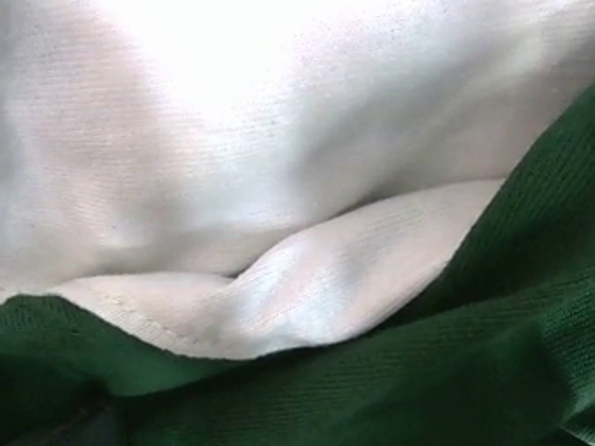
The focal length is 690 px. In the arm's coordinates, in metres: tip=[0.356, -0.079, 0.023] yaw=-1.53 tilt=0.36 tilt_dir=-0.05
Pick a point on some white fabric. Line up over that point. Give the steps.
White fabric: at (218, 120)
Spot straight below the gripper: (295, 408)
Offset right in the image ≈ -0.010 m
Offset up in the image ≈ 0.065 m
Image right, in the arm's axes = (cos(yaw), sin(yaw)) = (cos(-1.53), sin(-1.53)) = (0.041, -0.999)
Image up, in the arm's axes = (-sin(yaw), cos(yaw)) = (0.999, 0.041)
Move = offset right × image right + offset up × image up = -0.010 × (0.041, -0.999) + 0.065 × (0.999, 0.041) = (0.065, 0.013) m
Target = tip + move = (0.356, -0.079) + (0.065, 0.013) = (0.421, -0.066) m
Length of the move = √(0.065² + 0.013²) = 0.066 m
Lined up already (within 0.02 m)? 0.066 ≥ 0.02, so no
